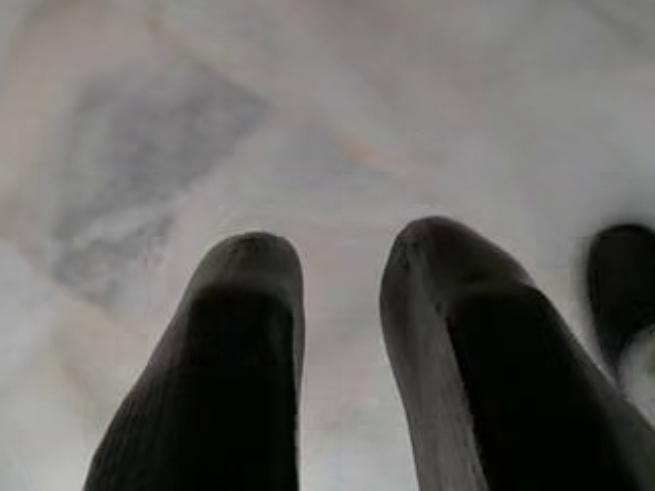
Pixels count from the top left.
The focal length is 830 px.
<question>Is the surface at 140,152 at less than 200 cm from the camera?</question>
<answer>Yes</answer>
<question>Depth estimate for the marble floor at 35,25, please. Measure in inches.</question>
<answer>30.5</answer>
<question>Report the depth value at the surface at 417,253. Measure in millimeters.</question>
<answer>88</answer>
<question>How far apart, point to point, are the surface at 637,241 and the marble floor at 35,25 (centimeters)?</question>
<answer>57.8</answer>
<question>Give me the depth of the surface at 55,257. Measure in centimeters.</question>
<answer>78.0</answer>
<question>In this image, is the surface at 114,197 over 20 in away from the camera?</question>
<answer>Yes</answer>
